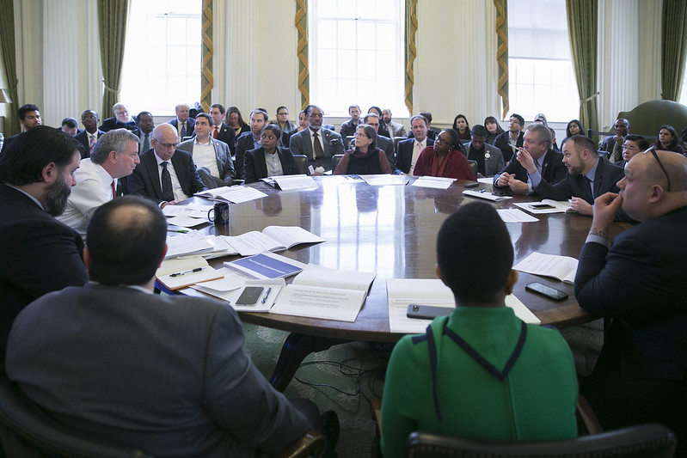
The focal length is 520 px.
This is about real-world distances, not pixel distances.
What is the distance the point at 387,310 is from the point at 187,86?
28.1ft

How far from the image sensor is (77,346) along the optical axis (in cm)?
96

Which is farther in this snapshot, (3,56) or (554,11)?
(554,11)

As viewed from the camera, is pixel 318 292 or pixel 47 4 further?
pixel 47 4

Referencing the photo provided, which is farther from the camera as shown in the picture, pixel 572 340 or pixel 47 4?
pixel 47 4

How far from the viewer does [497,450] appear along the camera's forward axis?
0.74 meters

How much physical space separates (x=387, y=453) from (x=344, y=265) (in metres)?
1.04

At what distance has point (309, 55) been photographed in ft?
30.5

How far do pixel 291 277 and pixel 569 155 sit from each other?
7.57 ft

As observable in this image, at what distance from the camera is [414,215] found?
119 inches

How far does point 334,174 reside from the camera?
5.19 m

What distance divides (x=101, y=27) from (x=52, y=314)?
8985 mm

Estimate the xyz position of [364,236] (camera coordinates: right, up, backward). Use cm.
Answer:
(10, -4, -253)

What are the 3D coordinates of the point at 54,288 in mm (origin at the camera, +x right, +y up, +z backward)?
(-850, -174, -1532)

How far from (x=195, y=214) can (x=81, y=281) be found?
1353 millimetres

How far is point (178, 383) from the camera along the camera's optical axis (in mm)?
973

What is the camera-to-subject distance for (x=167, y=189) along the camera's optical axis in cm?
410

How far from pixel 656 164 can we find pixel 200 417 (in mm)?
1557

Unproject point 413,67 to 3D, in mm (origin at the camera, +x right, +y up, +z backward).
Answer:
(1244, 2887, -9305)

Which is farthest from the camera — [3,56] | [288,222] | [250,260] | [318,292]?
[3,56]

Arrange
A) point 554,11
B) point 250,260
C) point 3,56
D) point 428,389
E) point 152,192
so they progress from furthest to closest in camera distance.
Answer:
point 554,11, point 3,56, point 152,192, point 250,260, point 428,389

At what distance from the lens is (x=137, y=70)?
9141mm

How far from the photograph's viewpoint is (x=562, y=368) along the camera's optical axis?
976 mm
